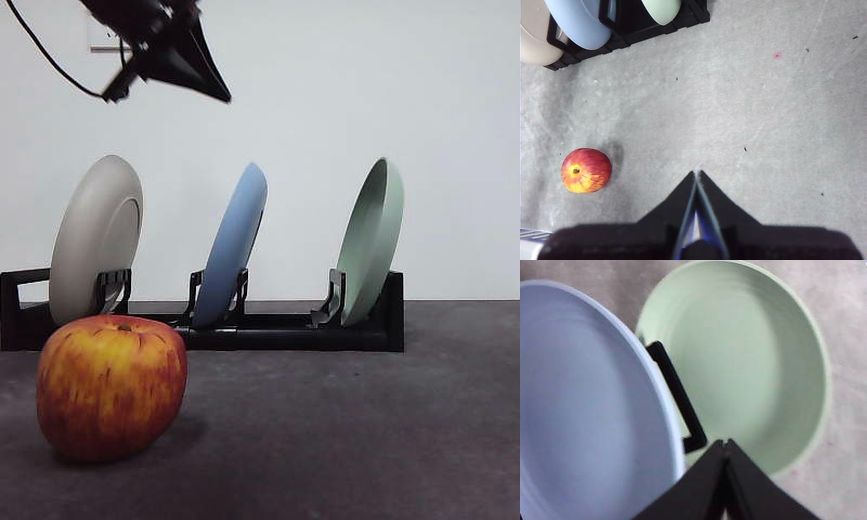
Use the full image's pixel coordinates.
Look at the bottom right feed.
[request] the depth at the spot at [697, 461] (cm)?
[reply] I'd estimate 11 cm.
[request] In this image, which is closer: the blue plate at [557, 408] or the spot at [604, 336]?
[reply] Should be the spot at [604, 336].
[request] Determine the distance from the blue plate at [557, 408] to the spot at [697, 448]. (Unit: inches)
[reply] About 5 in, straight-line.
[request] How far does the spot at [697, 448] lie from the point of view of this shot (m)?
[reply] Looks like 0.35 m.
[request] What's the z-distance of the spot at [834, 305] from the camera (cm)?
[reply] Roughly 66 cm.
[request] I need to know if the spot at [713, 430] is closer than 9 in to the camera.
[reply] no
